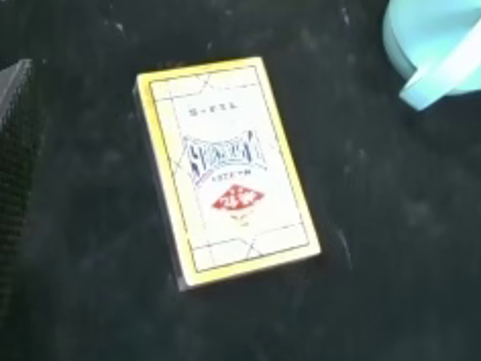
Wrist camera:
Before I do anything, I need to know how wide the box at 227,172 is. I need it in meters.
0.062 m

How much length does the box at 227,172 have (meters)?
0.097 m

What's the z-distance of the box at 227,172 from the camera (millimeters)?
293 mm

